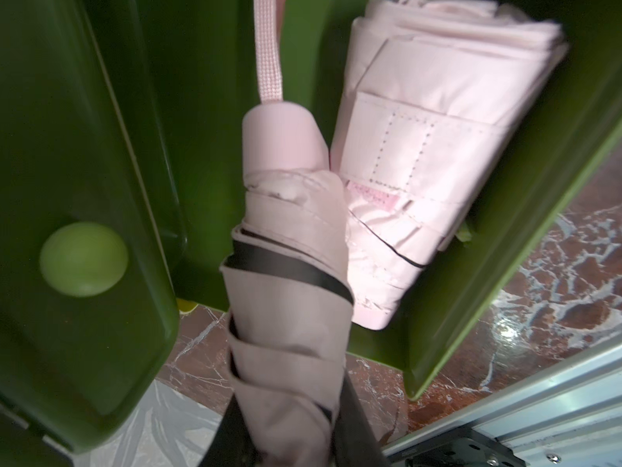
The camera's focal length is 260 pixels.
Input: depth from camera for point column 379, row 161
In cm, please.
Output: About 10.2 cm
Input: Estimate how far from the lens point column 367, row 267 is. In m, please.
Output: About 0.140 m
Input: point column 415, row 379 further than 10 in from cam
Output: No
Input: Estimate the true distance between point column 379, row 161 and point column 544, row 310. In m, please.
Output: About 0.166 m
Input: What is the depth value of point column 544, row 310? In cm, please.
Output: About 18.1 cm
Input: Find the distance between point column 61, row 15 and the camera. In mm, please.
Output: About 72 mm
